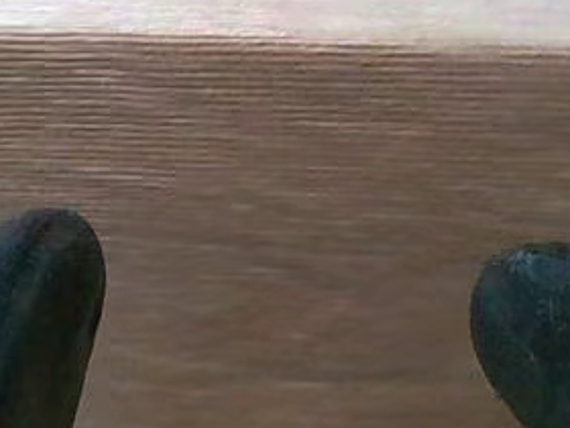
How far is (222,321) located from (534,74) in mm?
82

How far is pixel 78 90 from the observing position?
0.521ft

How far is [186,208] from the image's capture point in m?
0.169

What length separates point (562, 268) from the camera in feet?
0.292

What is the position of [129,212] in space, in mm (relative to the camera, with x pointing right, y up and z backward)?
(-33, 0, -170)

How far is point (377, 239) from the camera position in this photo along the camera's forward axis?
169mm

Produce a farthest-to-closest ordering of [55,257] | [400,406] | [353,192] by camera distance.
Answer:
[400,406]
[353,192]
[55,257]

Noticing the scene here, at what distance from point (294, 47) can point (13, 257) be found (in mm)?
83

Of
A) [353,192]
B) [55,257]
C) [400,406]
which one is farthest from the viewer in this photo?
[400,406]

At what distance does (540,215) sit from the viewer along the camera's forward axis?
0.536 feet

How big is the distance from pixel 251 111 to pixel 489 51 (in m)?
0.045

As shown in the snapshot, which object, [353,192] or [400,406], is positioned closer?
[353,192]

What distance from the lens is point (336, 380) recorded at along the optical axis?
0.189 meters

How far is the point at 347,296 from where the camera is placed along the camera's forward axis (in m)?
0.177

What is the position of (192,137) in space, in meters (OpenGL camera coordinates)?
(-0.018, 0.015, -0.161)

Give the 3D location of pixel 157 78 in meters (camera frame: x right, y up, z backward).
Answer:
(-0.025, 0.026, -0.157)

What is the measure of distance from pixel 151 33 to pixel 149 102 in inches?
0.52

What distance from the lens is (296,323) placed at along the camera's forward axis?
0.181 m

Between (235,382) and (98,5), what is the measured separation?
89 millimetres

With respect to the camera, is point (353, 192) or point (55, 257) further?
point (353, 192)

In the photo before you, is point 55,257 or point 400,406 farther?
point 400,406

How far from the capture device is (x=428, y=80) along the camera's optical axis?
0.154 metres

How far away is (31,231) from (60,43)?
7.4cm
